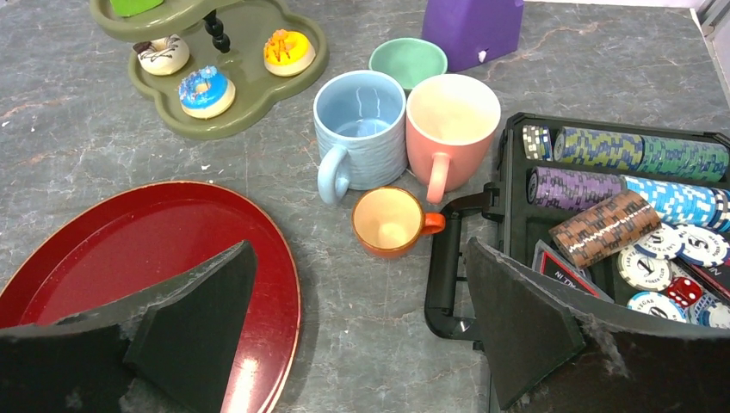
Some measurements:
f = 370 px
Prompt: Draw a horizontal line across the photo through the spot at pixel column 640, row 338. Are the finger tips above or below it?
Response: Above

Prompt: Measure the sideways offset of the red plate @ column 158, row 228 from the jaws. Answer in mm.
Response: 223 to the left

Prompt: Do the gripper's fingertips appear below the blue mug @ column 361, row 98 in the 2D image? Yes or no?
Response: Yes

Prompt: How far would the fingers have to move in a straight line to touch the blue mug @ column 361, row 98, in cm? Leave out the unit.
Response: 28.3

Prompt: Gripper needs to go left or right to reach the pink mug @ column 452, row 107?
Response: right

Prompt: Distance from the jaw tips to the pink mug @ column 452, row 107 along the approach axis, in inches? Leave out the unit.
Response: 8.4

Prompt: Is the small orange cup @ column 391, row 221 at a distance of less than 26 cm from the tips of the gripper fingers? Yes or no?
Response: Yes

